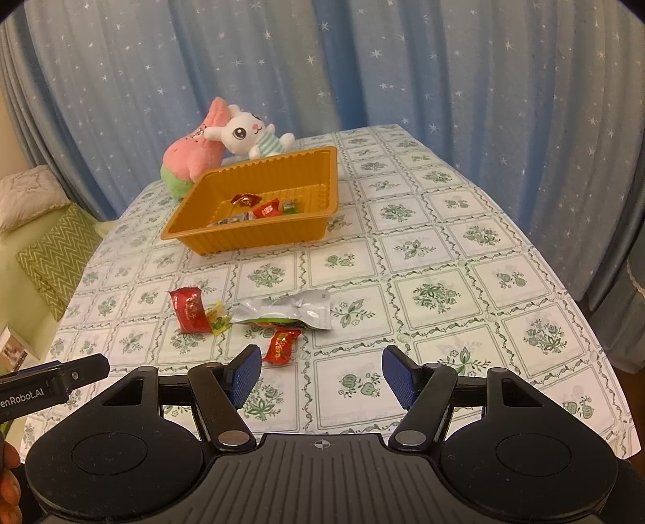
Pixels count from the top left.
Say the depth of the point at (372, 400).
251 millimetres
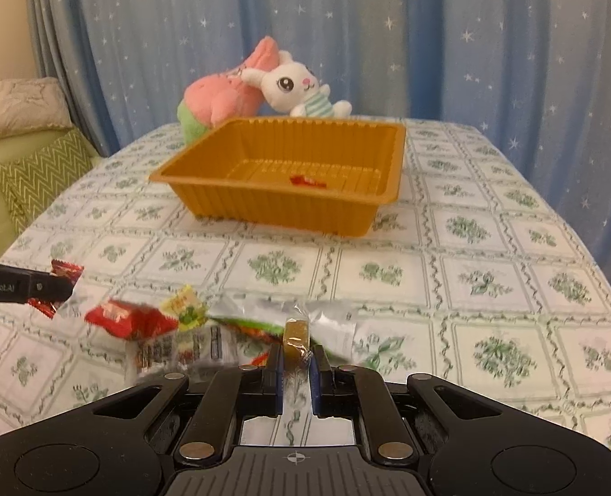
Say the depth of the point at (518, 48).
573 millimetres
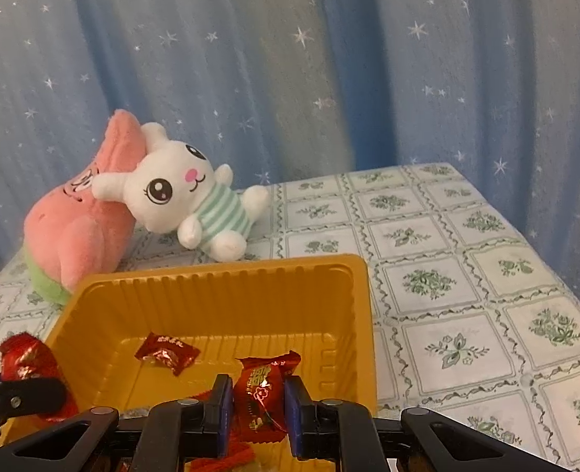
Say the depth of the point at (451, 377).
273 millimetres
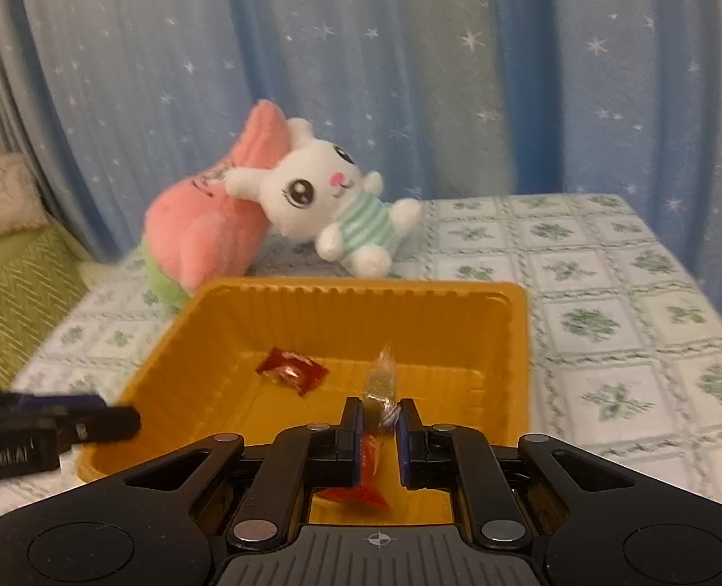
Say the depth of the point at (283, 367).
329 millimetres
